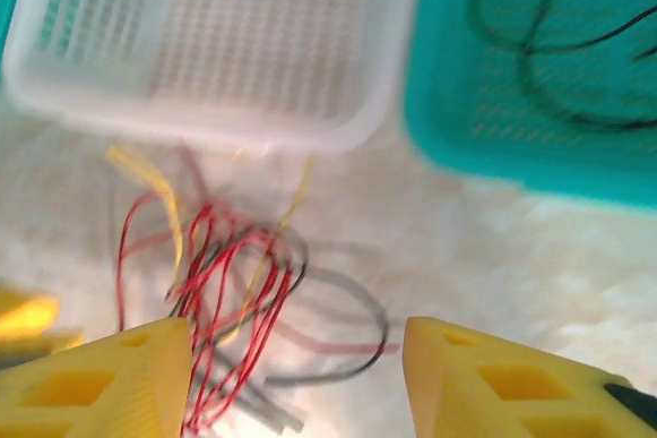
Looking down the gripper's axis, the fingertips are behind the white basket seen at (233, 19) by 32.3 cm.
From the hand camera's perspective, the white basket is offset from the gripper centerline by 2.4 cm up.
